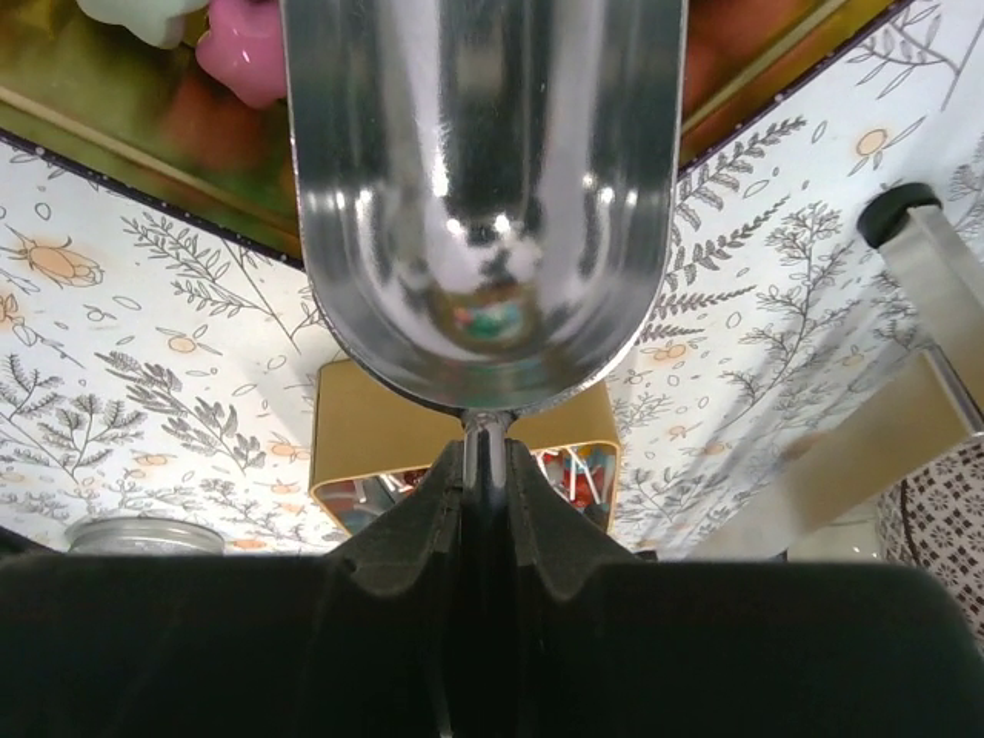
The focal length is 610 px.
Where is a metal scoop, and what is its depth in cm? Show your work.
Position in the image: (486, 142)
Edge pixels: (303, 247), (666, 247)
Size in pixels = 666 − 303 = 363 px
True size ≈ 7.3 cm
Distance from the camera = focal length × true size / size in pixels = 610 × 7.3 / 363 = 12.3 cm
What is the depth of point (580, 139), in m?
0.111
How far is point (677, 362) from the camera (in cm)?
26.6
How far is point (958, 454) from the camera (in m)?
0.276
